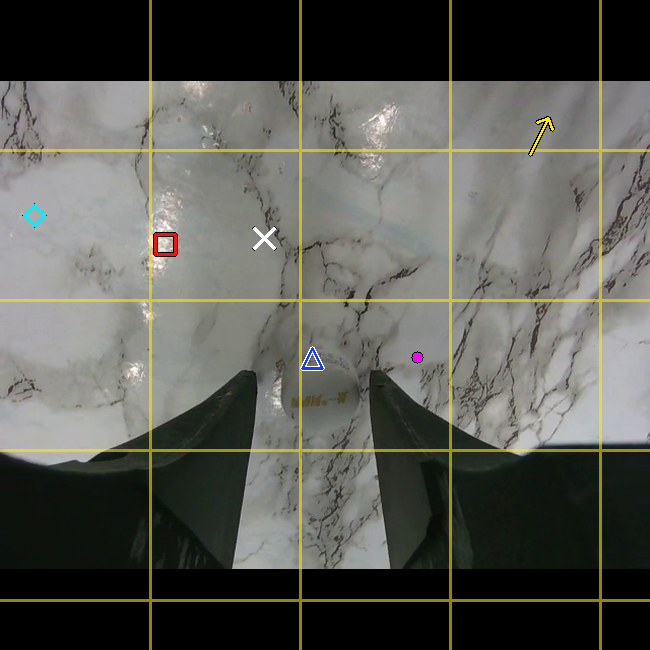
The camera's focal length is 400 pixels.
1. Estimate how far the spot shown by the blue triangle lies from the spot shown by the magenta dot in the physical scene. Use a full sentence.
From the spot shown by the magenta dot to the spot shown by the blue triangle it is 41 mm.
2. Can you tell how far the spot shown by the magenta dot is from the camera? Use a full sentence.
Seen from the camera, the spot shown by the magenta dot lies at a depth of 155 mm.
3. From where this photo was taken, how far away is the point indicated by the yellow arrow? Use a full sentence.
The photo places the point indicated by the yellow arrow at a depth of 125 mm.
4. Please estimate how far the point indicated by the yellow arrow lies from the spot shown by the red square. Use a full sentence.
Going straight from the point indicated by the yellow arrow to the spot shown by the red square covers 132 mm.
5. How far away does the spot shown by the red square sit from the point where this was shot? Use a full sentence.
From the lens, the spot shown by the red square is about 136 mm away.
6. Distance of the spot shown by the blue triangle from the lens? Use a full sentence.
The spot shown by the blue triangle lies at roughly 148 mm from the camera.
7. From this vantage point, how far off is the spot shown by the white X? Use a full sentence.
The photo places the spot shown by the white X at a depth of 136 mm.
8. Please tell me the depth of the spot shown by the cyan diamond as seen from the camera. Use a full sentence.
In camera coordinates, the spot shown by the cyan diamond has a depth of 131 mm.
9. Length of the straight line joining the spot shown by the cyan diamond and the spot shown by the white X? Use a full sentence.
A string stretched from the spot shown by the cyan diamond to the spot shown by the white X would measure 77 mm.
